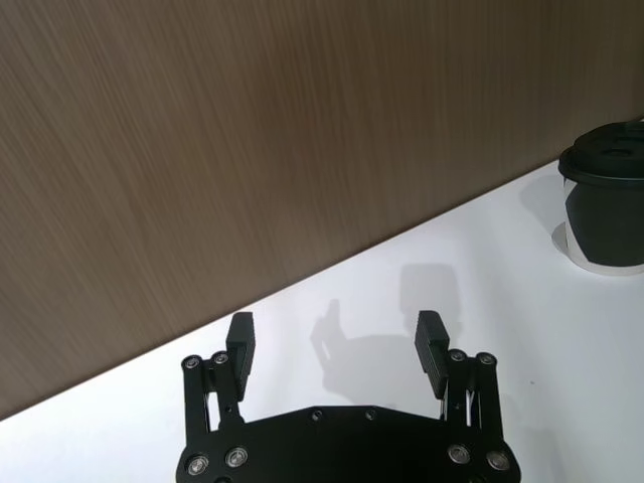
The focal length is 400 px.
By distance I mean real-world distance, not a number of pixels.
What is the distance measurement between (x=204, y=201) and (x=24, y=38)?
0.509 feet

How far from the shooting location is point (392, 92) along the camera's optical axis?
38.4cm

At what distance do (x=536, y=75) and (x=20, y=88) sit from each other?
0.508 metres

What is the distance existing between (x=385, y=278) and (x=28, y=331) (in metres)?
0.306

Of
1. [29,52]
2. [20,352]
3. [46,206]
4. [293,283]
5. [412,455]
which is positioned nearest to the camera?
[412,455]

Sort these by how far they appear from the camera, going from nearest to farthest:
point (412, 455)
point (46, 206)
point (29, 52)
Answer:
point (412, 455) < point (29, 52) < point (46, 206)

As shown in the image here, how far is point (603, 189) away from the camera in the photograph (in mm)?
292

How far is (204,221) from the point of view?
34.2cm

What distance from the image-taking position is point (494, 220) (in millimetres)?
442

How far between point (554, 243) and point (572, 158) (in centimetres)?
10.7

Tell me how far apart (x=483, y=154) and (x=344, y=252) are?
0.696ft

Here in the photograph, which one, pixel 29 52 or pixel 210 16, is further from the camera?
pixel 210 16

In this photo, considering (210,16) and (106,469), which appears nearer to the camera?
(106,469)

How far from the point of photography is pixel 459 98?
0.426 meters

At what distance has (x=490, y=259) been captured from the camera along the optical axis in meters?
0.381

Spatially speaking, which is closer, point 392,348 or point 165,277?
point 392,348

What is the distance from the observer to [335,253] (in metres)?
0.426

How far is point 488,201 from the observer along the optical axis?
483mm

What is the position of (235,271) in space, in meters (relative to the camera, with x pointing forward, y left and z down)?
(0.375, 0.080, 0.026)

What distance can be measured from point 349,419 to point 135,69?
0.892 feet

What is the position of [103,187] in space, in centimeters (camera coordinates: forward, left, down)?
(29.3, 16.2, -4.2)

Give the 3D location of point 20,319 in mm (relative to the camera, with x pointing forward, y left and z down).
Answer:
(303, 232, 59)

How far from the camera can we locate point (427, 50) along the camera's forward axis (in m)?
0.386
